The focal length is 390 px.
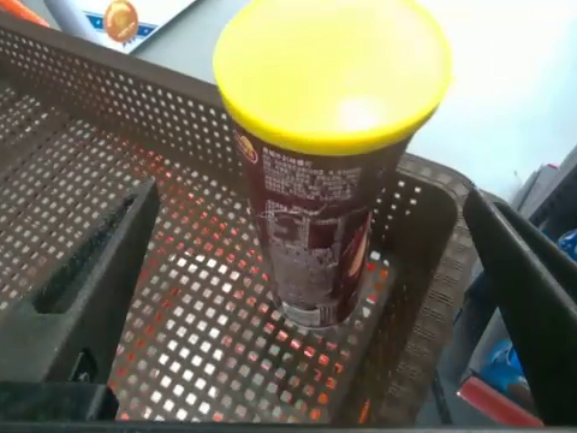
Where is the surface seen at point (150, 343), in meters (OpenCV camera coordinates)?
(-0.110, 0.101, 0.316)

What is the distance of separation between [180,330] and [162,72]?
21.5 centimetres

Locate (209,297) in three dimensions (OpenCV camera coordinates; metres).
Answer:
(-0.066, 0.068, 0.334)

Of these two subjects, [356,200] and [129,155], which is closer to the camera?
[356,200]

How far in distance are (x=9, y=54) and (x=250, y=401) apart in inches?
16.94

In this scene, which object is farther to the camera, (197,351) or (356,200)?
(197,351)

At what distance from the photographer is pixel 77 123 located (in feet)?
1.42

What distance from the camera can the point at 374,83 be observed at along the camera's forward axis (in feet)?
0.47

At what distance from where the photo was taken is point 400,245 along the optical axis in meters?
0.32

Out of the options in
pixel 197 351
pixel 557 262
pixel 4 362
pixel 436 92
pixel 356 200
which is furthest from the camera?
pixel 197 351

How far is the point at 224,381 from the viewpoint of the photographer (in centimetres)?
29.7

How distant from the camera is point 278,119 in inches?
5.51

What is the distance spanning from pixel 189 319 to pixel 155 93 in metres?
0.19

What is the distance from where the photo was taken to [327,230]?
184mm

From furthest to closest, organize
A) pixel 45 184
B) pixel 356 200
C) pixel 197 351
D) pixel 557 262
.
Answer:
1. pixel 45 184
2. pixel 197 351
3. pixel 356 200
4. pixel 557 262

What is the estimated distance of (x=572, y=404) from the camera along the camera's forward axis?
8.0 cm

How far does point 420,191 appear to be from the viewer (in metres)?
0.28

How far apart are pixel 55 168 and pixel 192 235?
0.17 meters

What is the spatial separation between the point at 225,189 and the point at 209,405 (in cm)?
18.9

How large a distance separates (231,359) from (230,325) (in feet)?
0.09

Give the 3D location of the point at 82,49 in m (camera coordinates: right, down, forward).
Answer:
(-0.189, -0.152, 0.363)

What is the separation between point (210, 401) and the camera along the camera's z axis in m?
0.29

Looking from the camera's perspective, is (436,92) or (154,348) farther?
(154,348)
